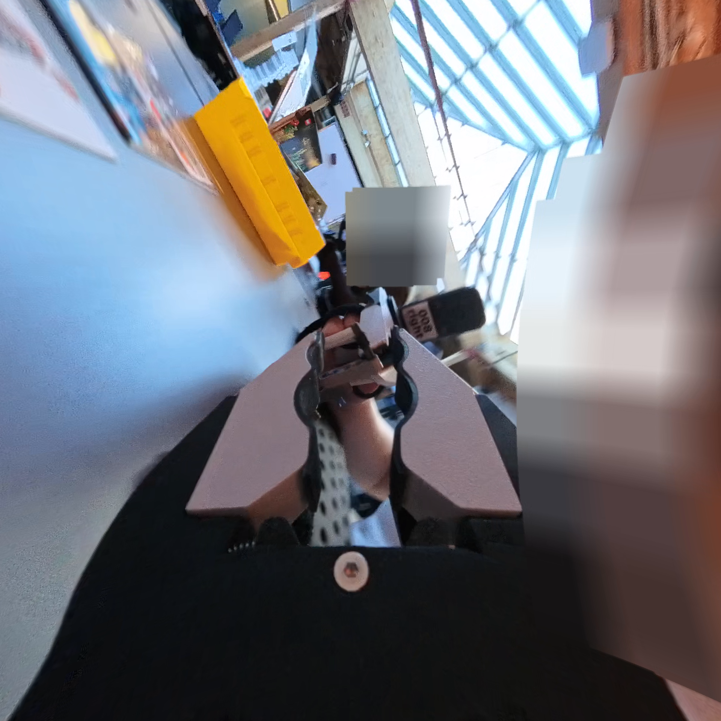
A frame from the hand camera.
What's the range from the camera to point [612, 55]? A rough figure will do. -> 182 cm
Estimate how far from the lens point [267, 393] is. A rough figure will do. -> 9 cm
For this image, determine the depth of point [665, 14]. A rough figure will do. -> 173 cm
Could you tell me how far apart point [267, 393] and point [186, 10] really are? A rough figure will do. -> 531 cm
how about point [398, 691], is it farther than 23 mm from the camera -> yes
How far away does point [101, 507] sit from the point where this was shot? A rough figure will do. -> 11 cm
